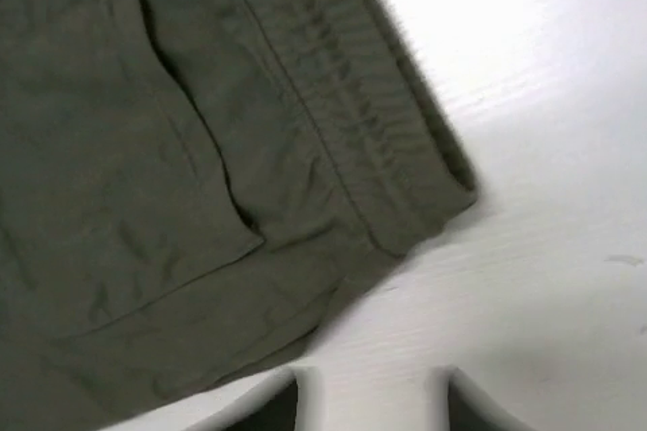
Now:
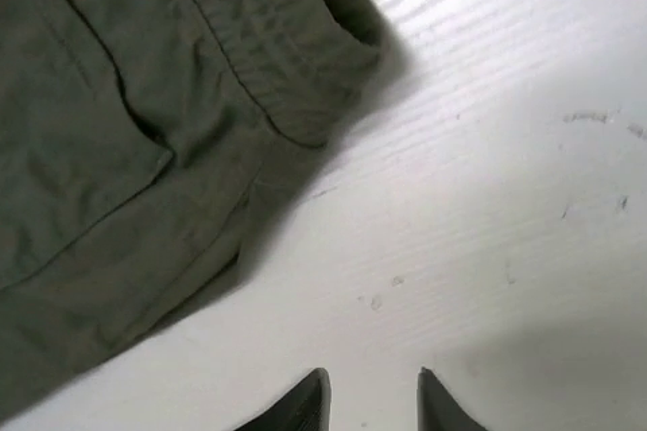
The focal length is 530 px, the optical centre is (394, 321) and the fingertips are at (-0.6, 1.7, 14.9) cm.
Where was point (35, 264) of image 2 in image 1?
[107, 318]
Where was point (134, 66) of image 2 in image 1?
[241, 165]
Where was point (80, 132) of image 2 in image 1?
[178, 211]
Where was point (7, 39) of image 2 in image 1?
[123, 125]
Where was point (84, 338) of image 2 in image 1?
[139, 388]
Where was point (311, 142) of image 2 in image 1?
[400, 254]
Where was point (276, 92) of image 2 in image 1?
[382, 214]
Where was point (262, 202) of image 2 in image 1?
[345, 295]
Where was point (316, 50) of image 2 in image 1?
[427, 192]
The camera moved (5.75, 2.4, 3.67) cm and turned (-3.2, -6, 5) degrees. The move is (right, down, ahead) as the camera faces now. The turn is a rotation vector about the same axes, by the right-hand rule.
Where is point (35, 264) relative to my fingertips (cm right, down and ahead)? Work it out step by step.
In image 1: (107, 318)
Lens distortion: small
Without the rotation = (107, 318) rotated by (3.2, 6, -5) degrees = (174, 311)
Disparity in x = 174 - 35 = 139 px
Pixels from centre = 174 - 394 = -220 px
Depth = (focal length · move right - pixels from centre · move ahead) / disparity = (530 · 5.75 - (-220) · 3.67) / 139 = (3047.5 - (-807.4)) / 139 = 3854.9 / 139 = 27.7 cm
Right of the camera ≈ -19.0 cm
Down from the camera ≈ -3.1 cm
From the fingertips = (right, down, depth) - fingertips = (-19.0, -3.1, 27.7) - (-0.6, 1.7, 14.9) = (-18.4, -4.8, 12.8) cm
If I closed now, would that point be between the fingertips? no
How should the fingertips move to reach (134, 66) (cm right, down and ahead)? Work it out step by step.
In image 1: (241, 165)
Lens distortion: small
Without the rotation = (241, 165) rotated by (3.2, 6, -5) degrees = (283, 148)
Disparity in x = 283 - 134 = 149 px
Pixels from centre = 283 - 394 = -111 px
Depth = (focal length · move right - pixels from centre · move ahead) / disparity = (530 · 5.75 - (-111) · 3.67) / 149 = (3047.5 - (-407.37)) / 149 = 3454.87 / 149 = 23.2 cm
Right of the camera ≈ -11.5 cm
Down from the camera ≈ -11.4 cm
From the fingertips = (right, down, depth) - fingertips = (-11.5, -11.4, 23.2) - (-0.6, 1.7, 14.9) = (-10.9, -13.1, 8.3) cm
If I closed now, would that point be between the fingertips? no
